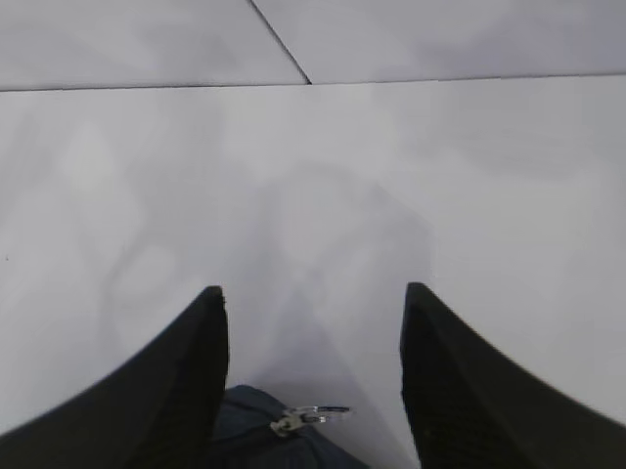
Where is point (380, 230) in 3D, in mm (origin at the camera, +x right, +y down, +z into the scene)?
(39, 8, 286)

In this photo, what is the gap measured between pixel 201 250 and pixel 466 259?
0.578ft

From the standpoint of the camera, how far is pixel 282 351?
28.6 centimetres

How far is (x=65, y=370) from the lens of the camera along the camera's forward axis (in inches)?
13.54

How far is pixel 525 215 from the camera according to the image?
0.844 ft

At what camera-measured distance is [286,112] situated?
0.340 m

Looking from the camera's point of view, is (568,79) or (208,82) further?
(208,82)

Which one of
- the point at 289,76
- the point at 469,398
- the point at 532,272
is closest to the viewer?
the point at 469,398

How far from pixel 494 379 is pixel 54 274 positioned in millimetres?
381

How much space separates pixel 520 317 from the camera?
0.243 meters

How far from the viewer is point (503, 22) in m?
0.237

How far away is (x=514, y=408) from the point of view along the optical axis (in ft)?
0.225

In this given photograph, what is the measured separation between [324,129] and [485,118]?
4.02 inches

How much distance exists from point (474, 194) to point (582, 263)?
0.063 meters

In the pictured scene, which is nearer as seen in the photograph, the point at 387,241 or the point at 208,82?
the point at 387,241

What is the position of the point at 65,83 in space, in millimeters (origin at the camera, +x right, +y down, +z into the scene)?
(-226, -121, 438)

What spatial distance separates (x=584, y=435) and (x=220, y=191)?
0.302 m

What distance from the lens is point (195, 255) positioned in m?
0.333

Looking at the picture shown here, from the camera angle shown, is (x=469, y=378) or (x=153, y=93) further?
(x=153, y=93)

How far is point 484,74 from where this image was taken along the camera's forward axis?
0.926 ft

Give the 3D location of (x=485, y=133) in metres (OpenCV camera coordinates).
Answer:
(0.099, -0.048, 0.279)

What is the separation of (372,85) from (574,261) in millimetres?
162

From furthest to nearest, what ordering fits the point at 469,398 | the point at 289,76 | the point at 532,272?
1. the point at 289,76
2. the point at 532,272
3. the point at 469,398
